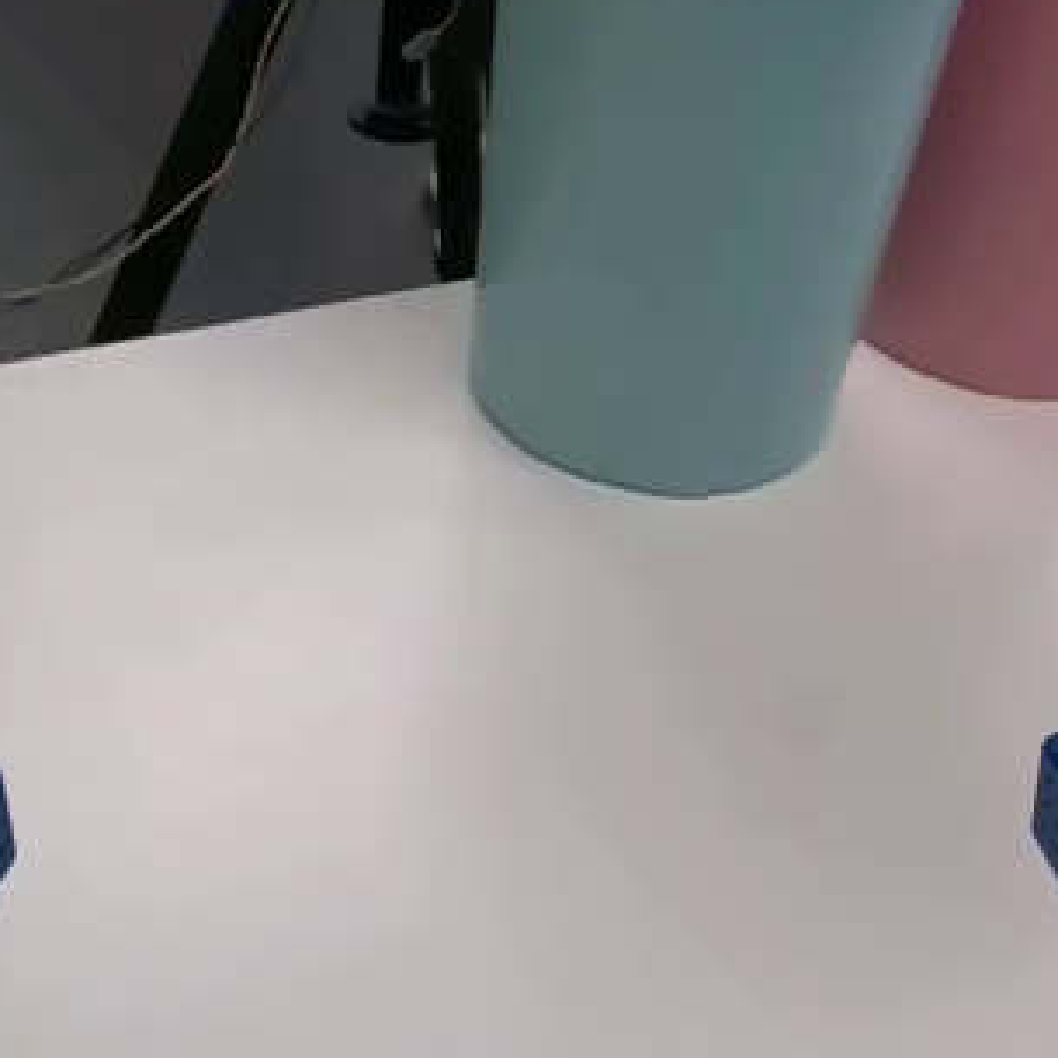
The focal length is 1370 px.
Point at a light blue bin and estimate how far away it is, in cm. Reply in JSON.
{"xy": [716, 67], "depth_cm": 40.4}
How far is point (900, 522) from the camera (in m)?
0.506
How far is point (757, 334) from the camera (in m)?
0.467
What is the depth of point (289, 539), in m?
0.466
